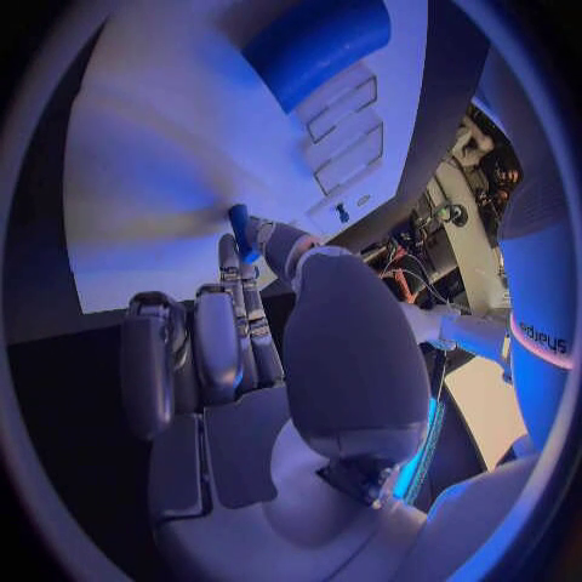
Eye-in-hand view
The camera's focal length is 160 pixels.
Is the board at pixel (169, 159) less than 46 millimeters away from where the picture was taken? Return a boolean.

False

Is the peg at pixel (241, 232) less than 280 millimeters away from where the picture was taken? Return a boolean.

True

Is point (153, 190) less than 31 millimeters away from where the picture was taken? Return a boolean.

False

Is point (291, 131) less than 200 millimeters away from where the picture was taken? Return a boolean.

True

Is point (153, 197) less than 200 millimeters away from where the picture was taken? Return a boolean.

True

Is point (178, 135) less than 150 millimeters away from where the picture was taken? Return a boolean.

True

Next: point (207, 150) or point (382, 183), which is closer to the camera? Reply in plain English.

Of point (207, 150) and point (382, 183), the camera is closer to point (207, 150).

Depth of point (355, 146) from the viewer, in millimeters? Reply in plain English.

Looking through the camera, point (355, 146) is about 109 millimeters away.

